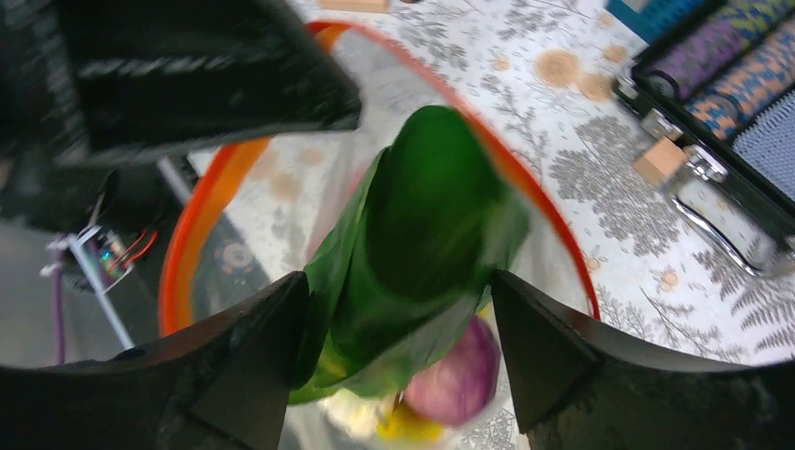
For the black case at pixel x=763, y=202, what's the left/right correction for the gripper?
27.2 cm right
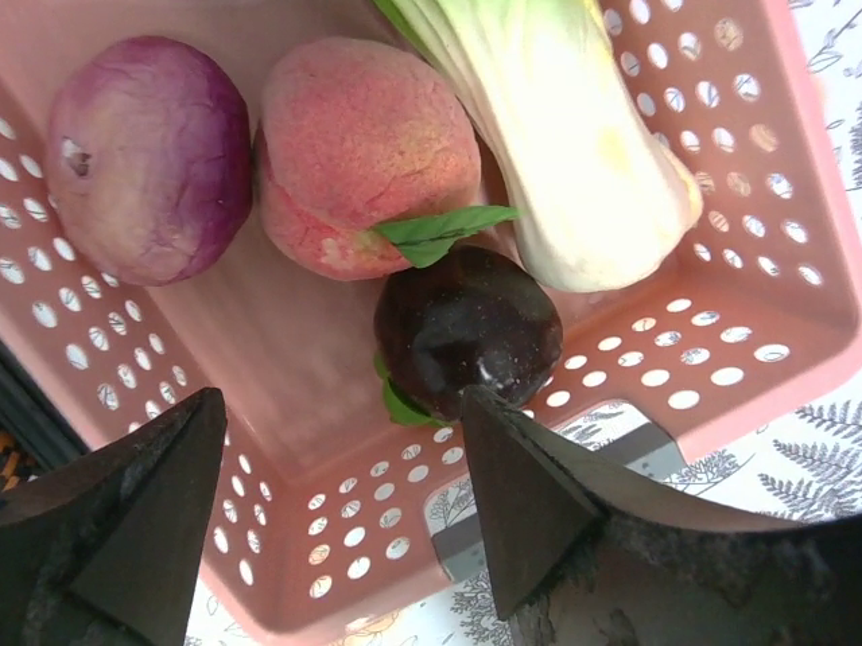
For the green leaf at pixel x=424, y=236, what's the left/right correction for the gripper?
2.3 cm right
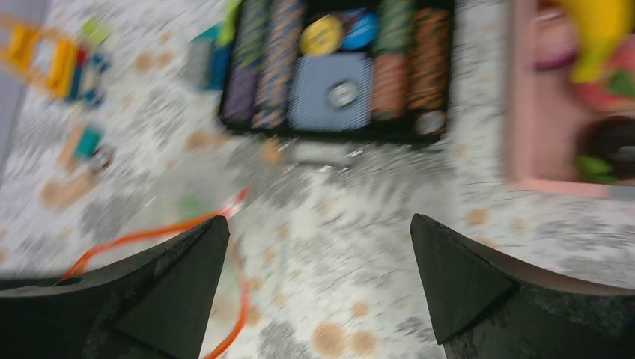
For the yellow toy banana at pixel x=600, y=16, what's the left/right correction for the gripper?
25.4 cm right
